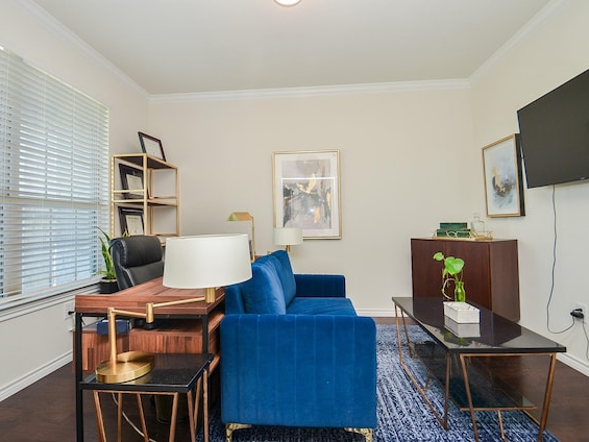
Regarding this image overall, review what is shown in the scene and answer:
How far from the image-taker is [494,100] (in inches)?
115

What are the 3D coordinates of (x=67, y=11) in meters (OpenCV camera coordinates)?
(-1.70, -1.56, 2.20)

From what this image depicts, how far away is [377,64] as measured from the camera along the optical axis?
9.69 ft

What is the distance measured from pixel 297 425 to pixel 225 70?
312 centimetres

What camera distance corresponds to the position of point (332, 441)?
1.46m

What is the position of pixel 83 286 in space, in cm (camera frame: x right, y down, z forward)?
(-183, 57, 255)

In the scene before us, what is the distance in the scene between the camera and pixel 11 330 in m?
1.96

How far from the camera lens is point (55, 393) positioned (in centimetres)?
195

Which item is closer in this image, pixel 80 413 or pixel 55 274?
pixel 80 413

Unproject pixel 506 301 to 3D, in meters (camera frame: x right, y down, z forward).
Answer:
(1.84, 0.70, 2.53)

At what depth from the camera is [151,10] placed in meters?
2.18

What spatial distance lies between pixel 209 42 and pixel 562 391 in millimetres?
3683

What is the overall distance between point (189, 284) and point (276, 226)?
2.36 metres

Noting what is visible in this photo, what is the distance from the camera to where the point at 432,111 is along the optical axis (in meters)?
3.37

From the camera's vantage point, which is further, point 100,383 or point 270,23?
point 270,23

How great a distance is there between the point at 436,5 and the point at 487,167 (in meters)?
1.67

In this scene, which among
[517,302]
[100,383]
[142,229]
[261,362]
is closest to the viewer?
[100,383]

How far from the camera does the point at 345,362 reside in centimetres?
138

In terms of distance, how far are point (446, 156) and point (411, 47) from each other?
50.5 inches

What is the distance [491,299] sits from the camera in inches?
96.0

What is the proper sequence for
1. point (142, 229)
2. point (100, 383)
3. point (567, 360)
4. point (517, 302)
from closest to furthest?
point (100, 383) → point (567, 360) → point (517, 302) → point (142, 229)

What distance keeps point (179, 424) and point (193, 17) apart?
276 cm
